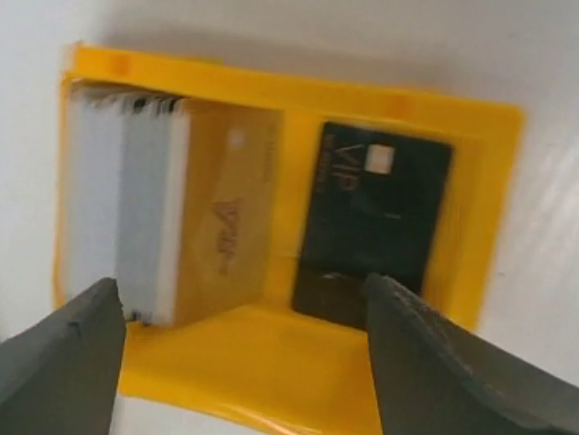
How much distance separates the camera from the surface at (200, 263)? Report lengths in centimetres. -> 25cm.
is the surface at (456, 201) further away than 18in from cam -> No.
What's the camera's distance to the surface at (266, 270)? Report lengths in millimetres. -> 290mm.
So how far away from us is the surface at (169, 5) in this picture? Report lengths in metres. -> 0.28m.
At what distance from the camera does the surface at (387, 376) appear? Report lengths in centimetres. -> 13cm.
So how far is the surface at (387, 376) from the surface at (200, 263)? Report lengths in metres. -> 0.14m.
